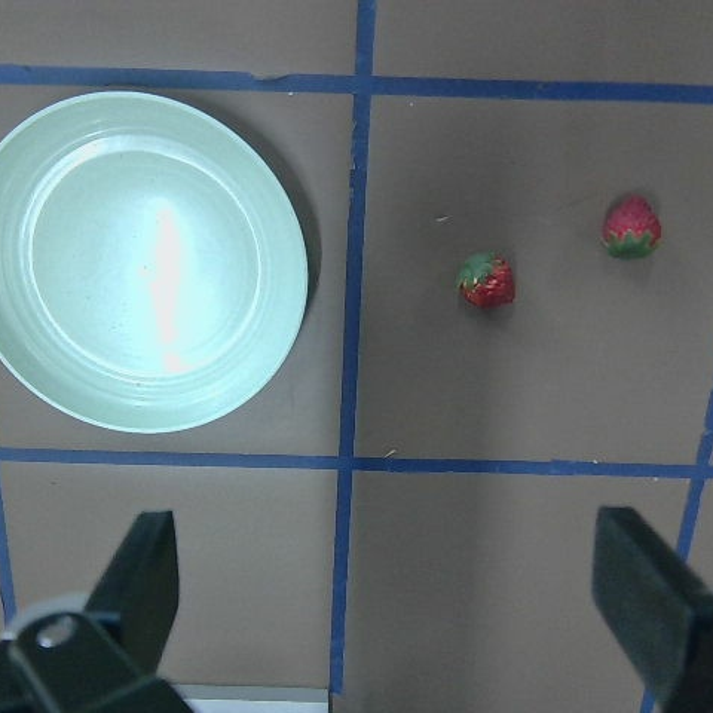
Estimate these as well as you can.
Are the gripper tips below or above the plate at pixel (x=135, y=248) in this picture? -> below
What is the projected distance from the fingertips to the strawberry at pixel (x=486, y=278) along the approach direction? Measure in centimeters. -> 25.5cm
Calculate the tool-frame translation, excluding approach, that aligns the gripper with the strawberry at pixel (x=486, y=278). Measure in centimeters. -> 7.0cm right, 3.1cm up
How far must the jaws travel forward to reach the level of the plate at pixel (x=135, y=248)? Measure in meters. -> 0.269m
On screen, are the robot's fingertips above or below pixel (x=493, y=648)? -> above
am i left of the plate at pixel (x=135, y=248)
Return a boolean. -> false
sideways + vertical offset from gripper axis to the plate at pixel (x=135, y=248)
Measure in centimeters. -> 13.6cm left, 4.7cm up
